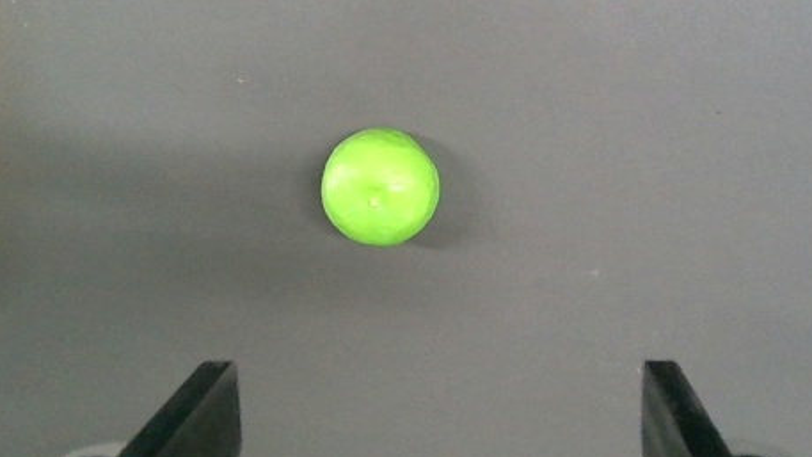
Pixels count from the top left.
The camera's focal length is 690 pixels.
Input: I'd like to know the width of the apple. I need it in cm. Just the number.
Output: 7.5
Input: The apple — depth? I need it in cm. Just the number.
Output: 42.3
